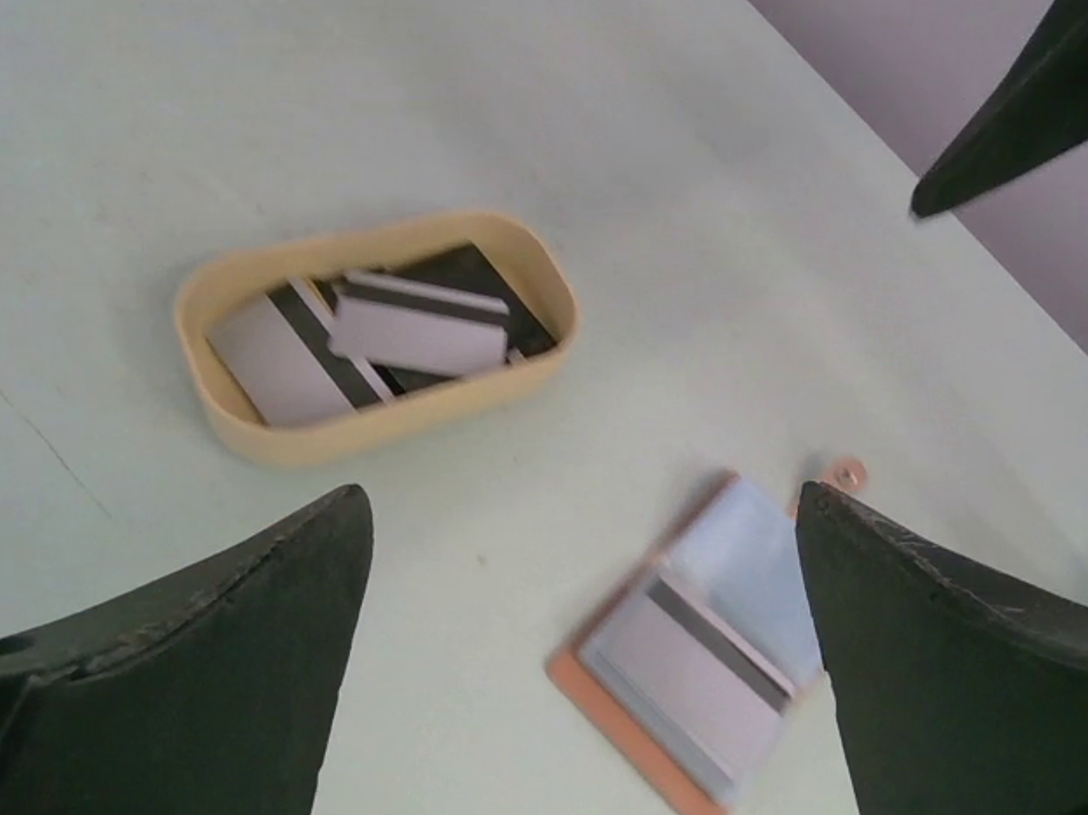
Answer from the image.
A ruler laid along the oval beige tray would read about 19 centimeters.
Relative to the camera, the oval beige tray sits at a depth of 36 centimeters.
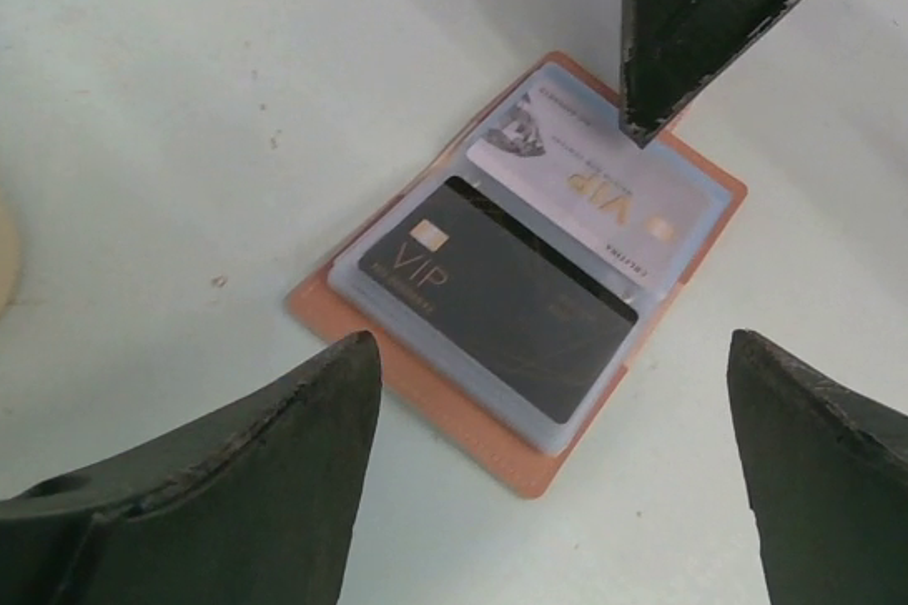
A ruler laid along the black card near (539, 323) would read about 9 centimeters.
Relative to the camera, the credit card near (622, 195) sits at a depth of 28 centimeters.
